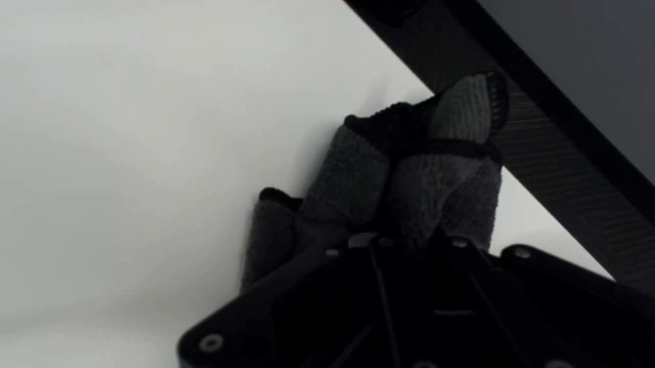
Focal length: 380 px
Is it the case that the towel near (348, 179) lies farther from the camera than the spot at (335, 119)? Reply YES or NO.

NO.

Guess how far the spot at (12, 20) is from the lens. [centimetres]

Approx. 16.7 cm.

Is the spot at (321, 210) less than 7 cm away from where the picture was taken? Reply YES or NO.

NO.

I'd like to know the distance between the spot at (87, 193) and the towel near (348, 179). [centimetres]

Approx. 10.5 cm.

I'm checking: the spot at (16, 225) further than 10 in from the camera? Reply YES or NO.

NO.

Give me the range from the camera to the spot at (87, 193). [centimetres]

Approx. 15.2 cm.

